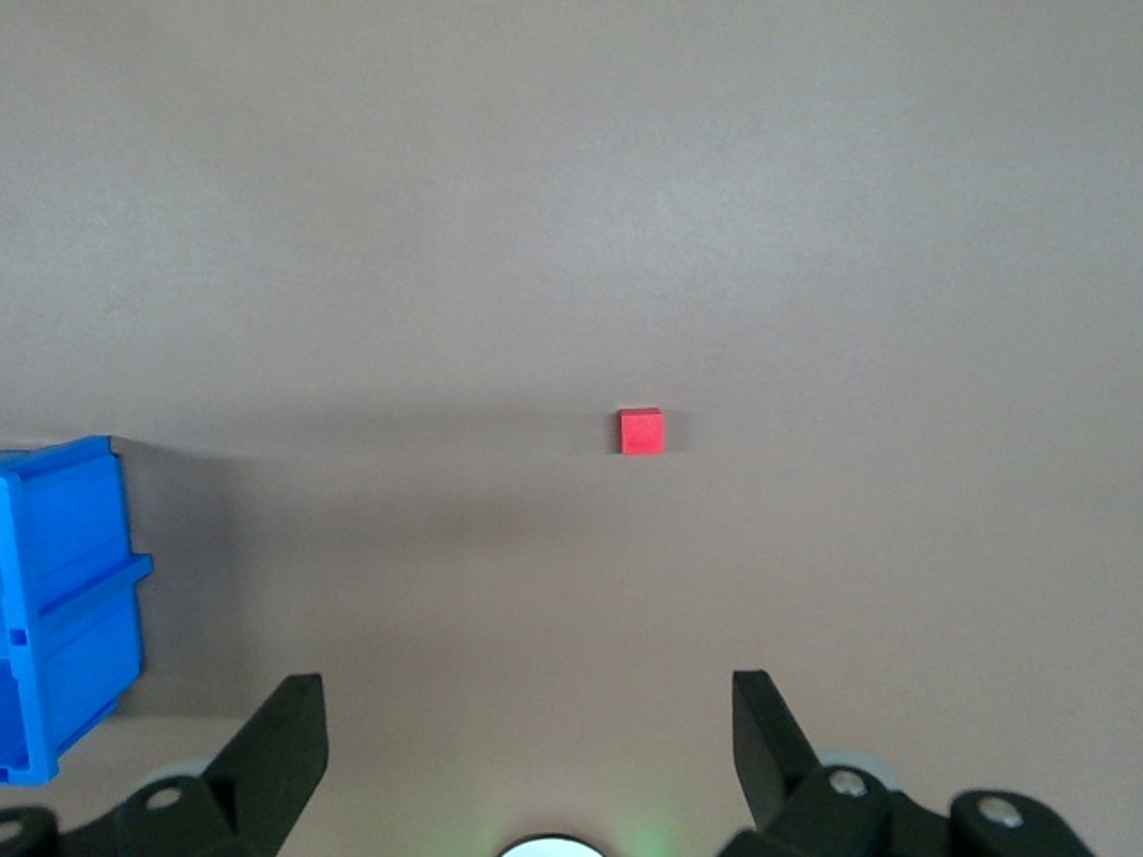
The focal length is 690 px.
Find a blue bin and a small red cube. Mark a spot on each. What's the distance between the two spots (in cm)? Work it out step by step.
Blue bin: at (68, 566), depth ~ 56.4 cm
Small red cube: at (640, 424), depth ~ 59.2 cm
Difference across the image ~ 48.7 cm
Depth difference = 59.2 - 56.4 = 2.8 cm
Straight-line distance = sqrt(difference across the image**2 + depth difference**2) = sqrt(48.7**2 + 2.8**2) = 48.8 cm
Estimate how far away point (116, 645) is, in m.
0.626
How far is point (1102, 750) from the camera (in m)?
0.679
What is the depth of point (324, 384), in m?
0.622
